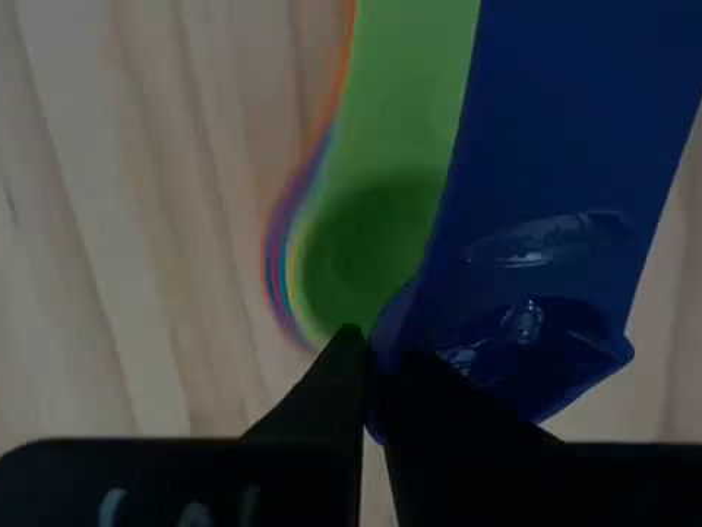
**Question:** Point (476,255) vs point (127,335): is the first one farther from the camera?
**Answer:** no

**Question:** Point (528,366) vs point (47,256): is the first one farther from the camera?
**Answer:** no

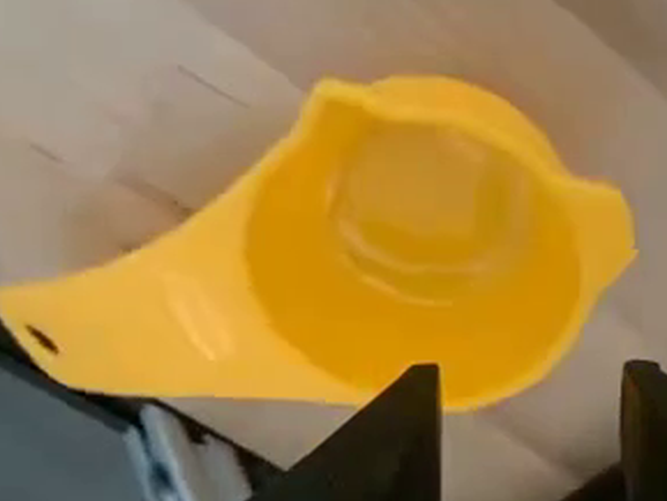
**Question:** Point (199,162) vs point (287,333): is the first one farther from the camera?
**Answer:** yes

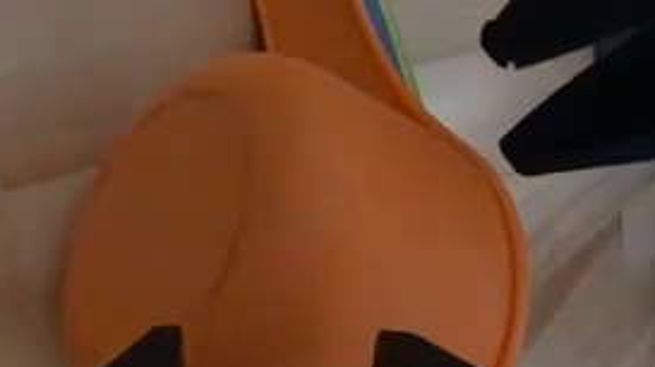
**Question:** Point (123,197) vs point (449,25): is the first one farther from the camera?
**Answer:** no

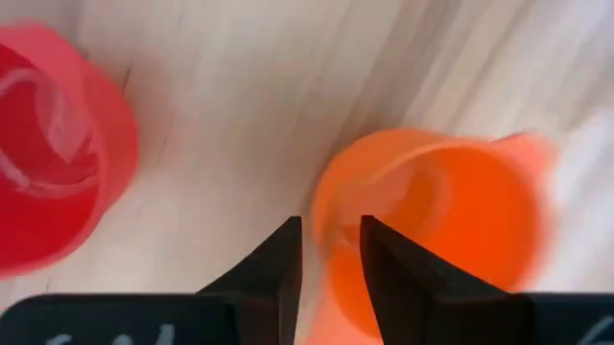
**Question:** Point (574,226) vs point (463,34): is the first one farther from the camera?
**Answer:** yes

